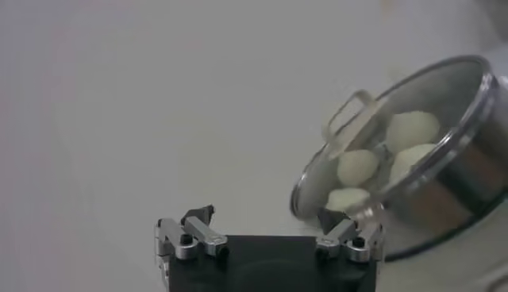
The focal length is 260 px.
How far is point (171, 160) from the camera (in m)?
0.64
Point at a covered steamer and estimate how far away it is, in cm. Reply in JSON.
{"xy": [444, 191], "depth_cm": 23.8}
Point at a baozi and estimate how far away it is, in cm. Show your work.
Position in the image: (357, 167)
Endpoints: (337, 168), (376, 168)
Size in pixels = 376 - 337 = 39 px
Real size ≈ 6.3 cm
Depth = focal length · real size / size in pixels = 260 · 6.3 / 39 = 42.0 cm
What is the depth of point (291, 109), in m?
0.68
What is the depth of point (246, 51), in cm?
67.4
